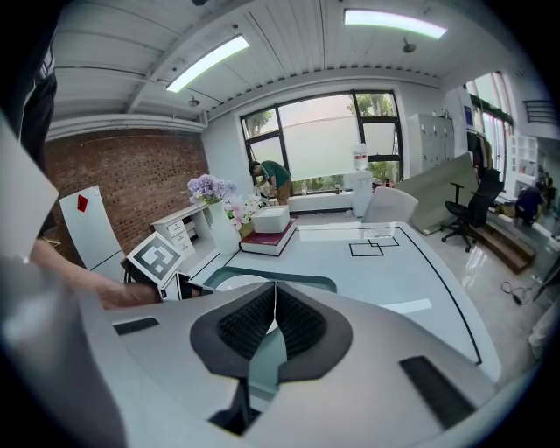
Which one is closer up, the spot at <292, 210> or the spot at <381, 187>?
The spot at <381, 187>
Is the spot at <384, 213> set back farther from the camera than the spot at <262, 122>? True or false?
False
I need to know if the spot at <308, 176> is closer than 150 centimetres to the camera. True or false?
False
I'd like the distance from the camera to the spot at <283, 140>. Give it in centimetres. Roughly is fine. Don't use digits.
Two hundred seventy-eight centimetres
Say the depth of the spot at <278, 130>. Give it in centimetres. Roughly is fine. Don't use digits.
Two hundred seventy-one centimetres
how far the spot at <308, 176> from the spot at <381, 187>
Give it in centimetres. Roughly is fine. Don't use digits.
Two hundred twenty-nine centimetres
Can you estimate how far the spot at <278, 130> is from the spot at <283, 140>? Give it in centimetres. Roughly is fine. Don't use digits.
Twenty-six centimetres
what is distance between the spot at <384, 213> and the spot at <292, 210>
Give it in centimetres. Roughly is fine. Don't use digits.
Two hundred thirty-three centimetres
